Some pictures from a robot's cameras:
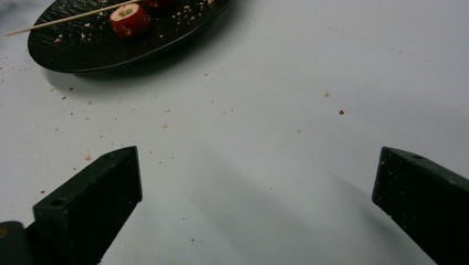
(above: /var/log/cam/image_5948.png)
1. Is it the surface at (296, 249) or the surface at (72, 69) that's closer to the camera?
The surface at (296, 249)
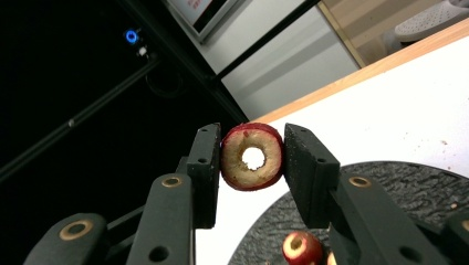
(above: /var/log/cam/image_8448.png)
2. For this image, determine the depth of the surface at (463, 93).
Around 21.3 centimetres
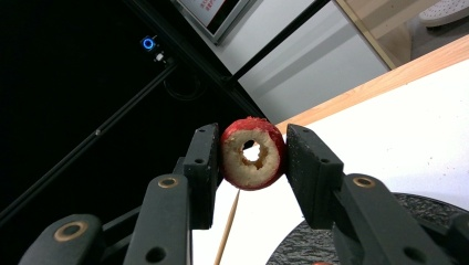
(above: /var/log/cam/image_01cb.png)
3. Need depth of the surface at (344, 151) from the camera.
Around 32.1 centimetres
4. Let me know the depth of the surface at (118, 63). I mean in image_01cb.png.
Around 125.1 centimetres
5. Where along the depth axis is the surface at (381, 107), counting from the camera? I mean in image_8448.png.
Around 27.8 centimetres
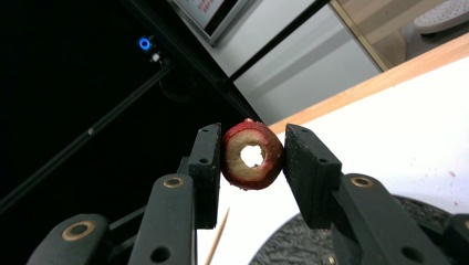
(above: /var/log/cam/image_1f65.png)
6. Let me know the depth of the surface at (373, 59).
Around 124.1 centimetres
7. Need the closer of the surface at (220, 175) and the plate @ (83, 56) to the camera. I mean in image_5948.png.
The surface at (220, 175)
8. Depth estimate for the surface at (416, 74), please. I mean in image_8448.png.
Around 27.9 centimetres
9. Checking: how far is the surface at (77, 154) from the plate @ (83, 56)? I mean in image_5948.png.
Around 8.6 centimetres
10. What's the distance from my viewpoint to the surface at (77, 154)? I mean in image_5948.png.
Around 15.8 centimetres
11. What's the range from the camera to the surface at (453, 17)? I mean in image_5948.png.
Around 16.0 centimetres
